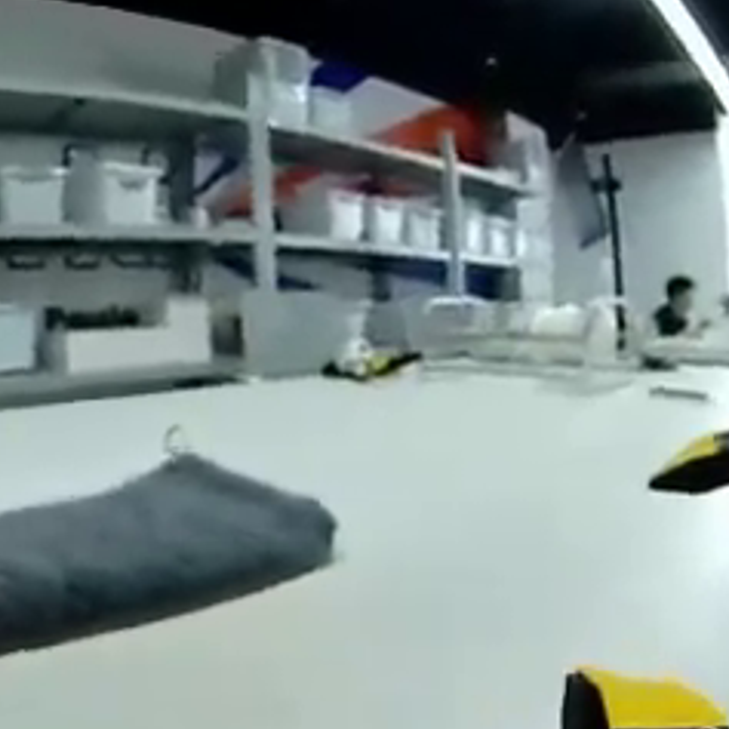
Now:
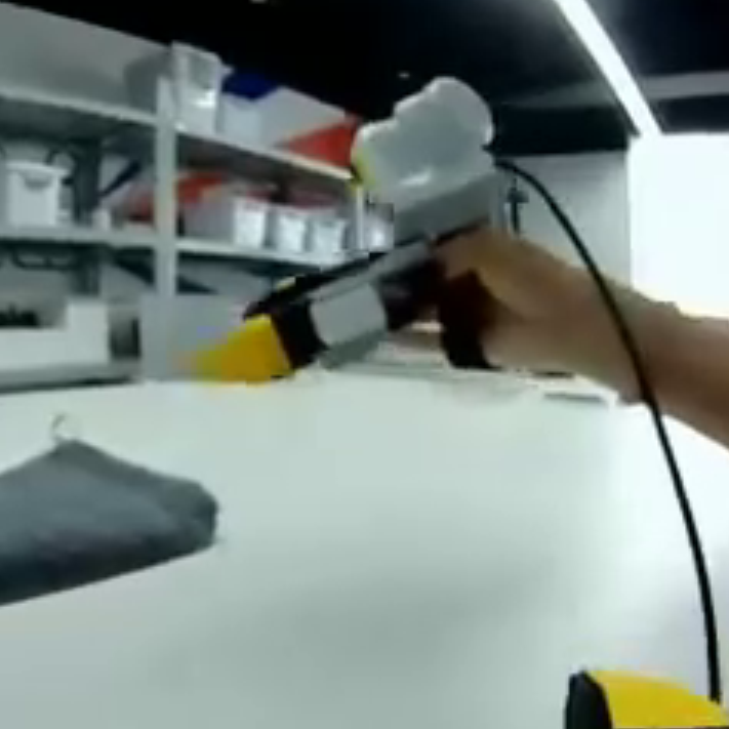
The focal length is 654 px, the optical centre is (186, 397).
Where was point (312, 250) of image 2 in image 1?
[410, 242]
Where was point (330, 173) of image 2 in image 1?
[424, 163]
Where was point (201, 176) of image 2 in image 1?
[296, 170]
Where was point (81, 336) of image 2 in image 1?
[183, 335]
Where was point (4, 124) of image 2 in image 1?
[96, 125]
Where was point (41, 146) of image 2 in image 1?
[134, 145]
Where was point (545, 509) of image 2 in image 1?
[655, 519]
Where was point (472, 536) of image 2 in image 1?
[584, 551]
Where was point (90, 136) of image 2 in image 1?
[183, 134]
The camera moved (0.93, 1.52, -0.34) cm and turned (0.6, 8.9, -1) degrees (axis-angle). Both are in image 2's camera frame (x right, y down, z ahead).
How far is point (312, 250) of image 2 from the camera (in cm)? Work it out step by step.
Same point in image 1: (410, 242)
Lens distortion: too large to triangulate
Depth by eye ≈ 365.0 cm
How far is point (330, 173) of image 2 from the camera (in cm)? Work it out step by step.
Same point in image 1: (424, 163)
Lens distortion: too large to triangulate
Depth by eye ≈ 371.2 cm
